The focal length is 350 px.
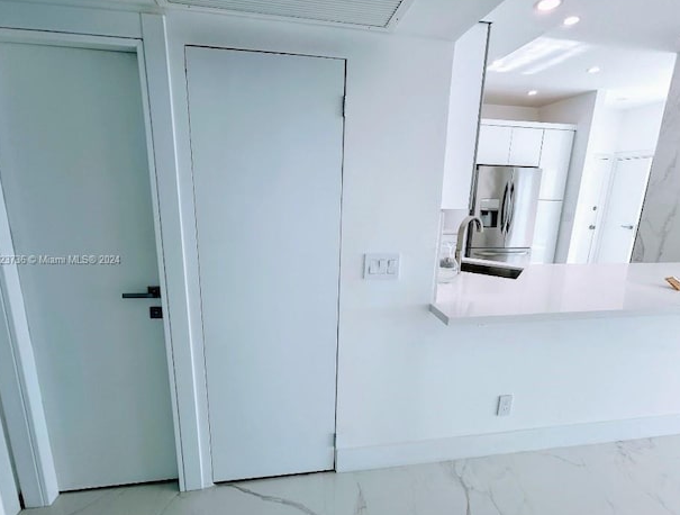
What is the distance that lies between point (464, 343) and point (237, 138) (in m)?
1.42

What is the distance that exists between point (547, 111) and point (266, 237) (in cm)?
495

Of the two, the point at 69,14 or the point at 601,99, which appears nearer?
the point at 69,14

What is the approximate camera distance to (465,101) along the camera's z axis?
1.63 m

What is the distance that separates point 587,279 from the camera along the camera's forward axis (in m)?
2.11

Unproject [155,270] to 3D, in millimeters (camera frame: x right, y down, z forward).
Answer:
(-792, 56, 1495)

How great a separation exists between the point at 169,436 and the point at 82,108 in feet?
4.83

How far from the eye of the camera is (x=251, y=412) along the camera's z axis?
5.37 feet

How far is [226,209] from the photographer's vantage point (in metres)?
1.43

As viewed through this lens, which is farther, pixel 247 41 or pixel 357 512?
pixel 357 512

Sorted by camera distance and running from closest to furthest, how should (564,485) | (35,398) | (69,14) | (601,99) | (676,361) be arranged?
(69,14) < (35,398) < (564,485) < (676,361) < (601,99)

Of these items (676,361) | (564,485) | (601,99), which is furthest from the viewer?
(601,99)

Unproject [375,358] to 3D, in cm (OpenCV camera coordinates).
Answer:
(17, 49, 169)

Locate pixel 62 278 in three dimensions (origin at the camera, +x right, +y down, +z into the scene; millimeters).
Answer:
(-1159, 87, 1447)

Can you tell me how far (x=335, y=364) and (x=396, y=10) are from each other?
1.45 meters

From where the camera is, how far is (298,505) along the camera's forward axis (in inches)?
63.0

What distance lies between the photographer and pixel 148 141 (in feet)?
4.30

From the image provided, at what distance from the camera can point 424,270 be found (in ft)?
5.36

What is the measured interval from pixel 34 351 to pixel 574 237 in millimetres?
5650

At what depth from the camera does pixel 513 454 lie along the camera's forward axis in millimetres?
1958

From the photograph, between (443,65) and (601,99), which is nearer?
(443,65)

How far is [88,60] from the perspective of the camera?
1.31 m

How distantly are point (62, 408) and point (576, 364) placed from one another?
2.58 metres
